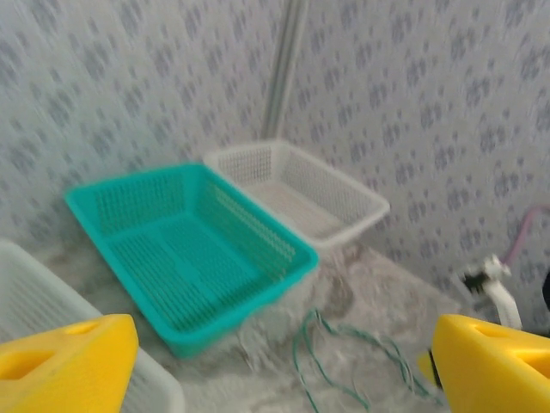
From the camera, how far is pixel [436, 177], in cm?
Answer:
~67.6 cm.
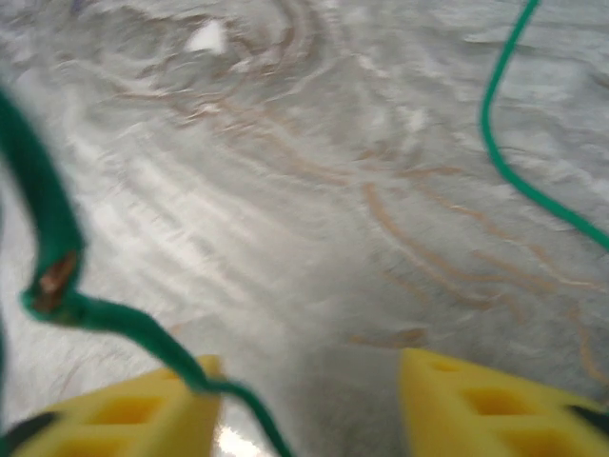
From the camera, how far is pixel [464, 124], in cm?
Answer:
~11.8 cm.
